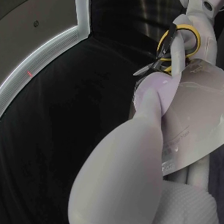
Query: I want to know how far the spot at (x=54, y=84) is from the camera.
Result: Roughly 43.4 inches.
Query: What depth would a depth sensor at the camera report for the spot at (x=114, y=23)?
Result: 48.8 inches.
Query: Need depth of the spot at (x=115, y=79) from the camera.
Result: Roughly 42.3 inches.
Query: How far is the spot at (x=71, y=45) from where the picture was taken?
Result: Close to 60.2 inches.
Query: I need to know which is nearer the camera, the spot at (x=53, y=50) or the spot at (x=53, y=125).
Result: Should be the spot at (x=53, y=125).
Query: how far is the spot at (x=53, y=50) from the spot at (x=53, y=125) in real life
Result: Just about 41.4 inches.
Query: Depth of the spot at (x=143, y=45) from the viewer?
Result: Roughly 44.8 inches from the viewpoint.
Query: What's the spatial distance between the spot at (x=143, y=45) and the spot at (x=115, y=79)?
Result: I get 21.5 inches.
